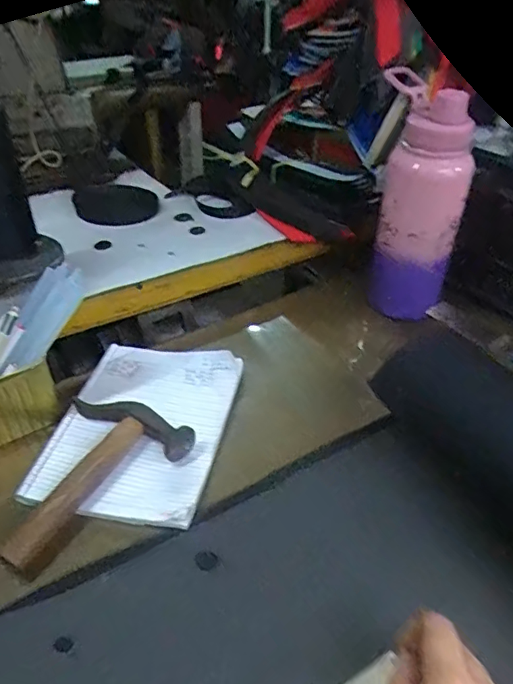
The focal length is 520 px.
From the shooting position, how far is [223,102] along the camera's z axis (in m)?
1.228

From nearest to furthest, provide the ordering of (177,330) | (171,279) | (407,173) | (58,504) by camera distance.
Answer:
(58,504) < (407,173) < (171,279) < (177,330)

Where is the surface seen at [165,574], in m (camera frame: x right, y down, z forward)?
(-0.069, 0.175, 0.395)

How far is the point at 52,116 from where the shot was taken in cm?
75.9

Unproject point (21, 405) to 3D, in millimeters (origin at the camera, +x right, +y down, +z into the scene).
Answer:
(-221, 60, 492)

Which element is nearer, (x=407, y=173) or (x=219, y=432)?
(x=219, y=432)

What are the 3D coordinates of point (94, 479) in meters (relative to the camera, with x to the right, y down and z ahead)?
(-0.136, 0.115, 0.441)

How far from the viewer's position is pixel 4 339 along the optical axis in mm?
457

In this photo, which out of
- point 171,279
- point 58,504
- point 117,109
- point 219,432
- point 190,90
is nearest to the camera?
point 58,504

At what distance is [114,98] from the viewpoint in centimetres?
76.7

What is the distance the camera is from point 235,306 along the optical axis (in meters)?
0.720

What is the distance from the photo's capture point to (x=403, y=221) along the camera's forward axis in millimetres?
572

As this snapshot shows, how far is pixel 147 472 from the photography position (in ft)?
1.506

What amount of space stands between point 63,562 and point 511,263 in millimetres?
547

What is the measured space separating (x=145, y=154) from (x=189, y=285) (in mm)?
426

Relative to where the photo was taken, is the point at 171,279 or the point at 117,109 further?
the point at 117,109

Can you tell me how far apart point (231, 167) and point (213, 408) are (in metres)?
0.411

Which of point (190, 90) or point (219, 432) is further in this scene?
point (190, 90)

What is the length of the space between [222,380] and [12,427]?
211 millimetres

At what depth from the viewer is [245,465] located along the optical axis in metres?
0.525

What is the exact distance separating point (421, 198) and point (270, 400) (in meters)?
0.269

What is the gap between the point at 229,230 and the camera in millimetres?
723

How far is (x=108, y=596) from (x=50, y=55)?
0.670 m
